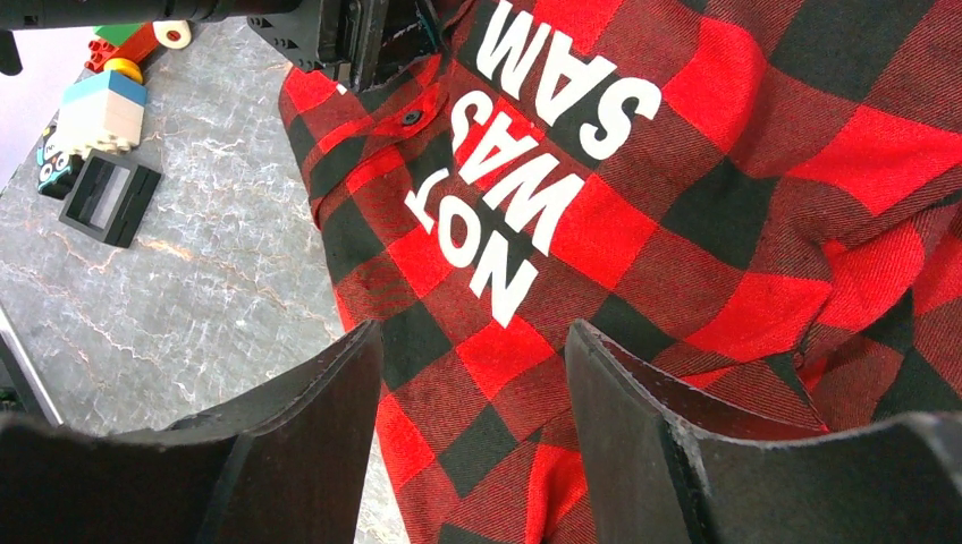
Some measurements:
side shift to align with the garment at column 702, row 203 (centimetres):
right by 8.9
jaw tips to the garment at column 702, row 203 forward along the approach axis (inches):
2.4
